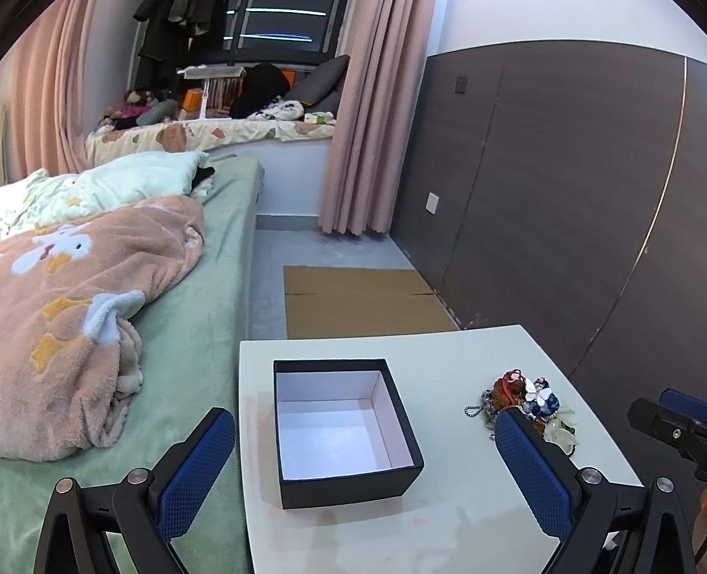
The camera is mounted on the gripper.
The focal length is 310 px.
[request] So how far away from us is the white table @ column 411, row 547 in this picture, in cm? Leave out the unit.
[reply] 17.7
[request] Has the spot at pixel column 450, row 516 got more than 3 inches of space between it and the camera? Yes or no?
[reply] Yes.
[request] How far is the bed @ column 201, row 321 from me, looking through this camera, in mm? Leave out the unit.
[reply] 376
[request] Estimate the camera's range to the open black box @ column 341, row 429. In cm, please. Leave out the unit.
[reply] 27.3
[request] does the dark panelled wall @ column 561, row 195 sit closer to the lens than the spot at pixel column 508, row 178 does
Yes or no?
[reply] Yes.
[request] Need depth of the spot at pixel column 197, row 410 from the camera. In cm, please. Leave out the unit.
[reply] 26.2
